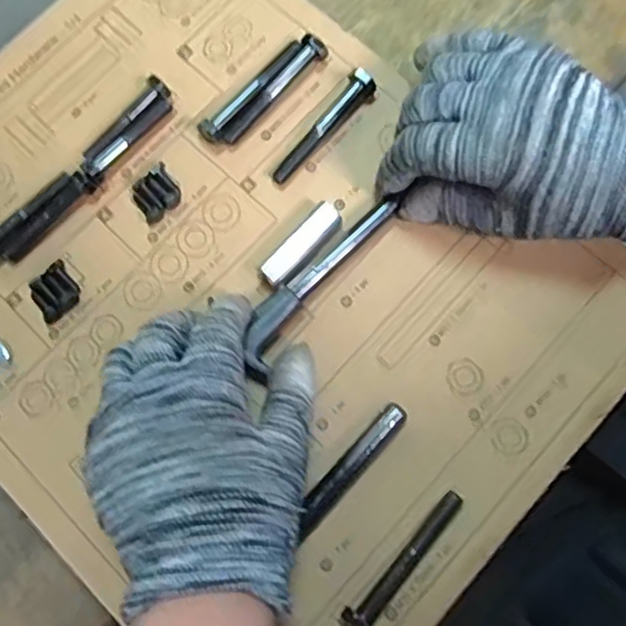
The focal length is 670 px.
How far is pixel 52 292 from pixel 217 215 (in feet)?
0.314

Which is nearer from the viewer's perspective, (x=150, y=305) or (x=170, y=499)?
(x=170, y=499)

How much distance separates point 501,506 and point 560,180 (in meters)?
0.153

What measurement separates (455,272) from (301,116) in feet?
0.393

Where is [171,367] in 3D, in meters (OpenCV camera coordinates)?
(-0.060, 0.021, 0.280)

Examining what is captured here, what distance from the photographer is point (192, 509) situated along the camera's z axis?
0.839 feet

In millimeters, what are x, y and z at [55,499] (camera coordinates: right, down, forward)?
(-126, 89, 330)

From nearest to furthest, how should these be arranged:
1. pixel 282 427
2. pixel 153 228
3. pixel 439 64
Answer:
pixel 282 427 < pixel 439 64 < pixel 153 228

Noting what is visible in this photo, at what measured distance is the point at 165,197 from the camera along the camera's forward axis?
0.359m

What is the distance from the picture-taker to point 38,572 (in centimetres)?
35.9

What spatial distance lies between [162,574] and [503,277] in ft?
0.701

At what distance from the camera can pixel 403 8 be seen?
1.356ft

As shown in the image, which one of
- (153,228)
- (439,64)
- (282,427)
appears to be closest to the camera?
(282,427)

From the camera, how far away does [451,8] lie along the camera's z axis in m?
0.412

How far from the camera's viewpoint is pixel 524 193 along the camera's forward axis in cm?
29.9

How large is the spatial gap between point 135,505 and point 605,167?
0.781ft

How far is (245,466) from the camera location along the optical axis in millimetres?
264

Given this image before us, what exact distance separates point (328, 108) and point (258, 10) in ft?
0.250

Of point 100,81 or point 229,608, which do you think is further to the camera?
point 100,81

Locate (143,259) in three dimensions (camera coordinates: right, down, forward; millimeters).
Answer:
(-92, -30, 357)

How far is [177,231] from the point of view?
360 millimetres

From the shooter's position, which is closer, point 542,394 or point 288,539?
point 288,539

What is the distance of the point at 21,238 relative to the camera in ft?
1.137
